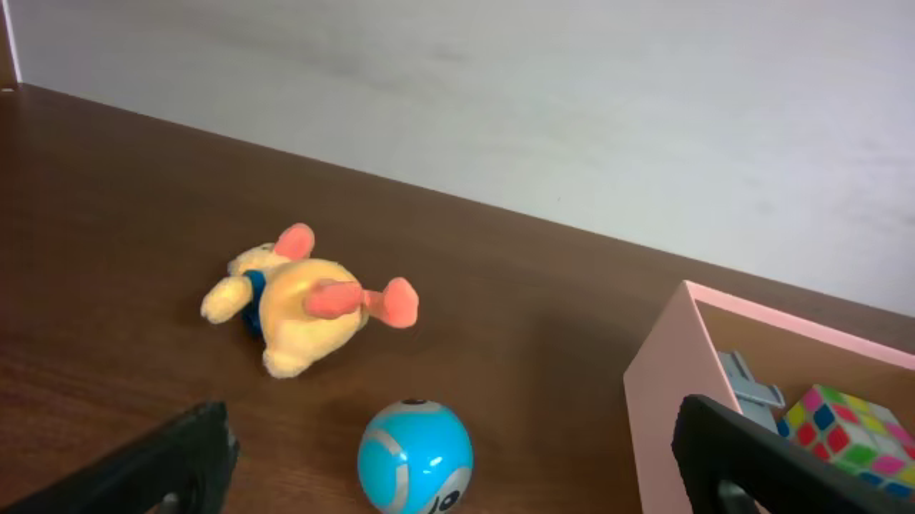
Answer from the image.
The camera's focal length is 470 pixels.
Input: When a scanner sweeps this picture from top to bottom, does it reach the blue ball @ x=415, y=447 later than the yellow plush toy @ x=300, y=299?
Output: yes
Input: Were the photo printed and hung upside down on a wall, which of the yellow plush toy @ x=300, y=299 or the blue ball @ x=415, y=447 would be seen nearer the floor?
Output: the yellow plush toy
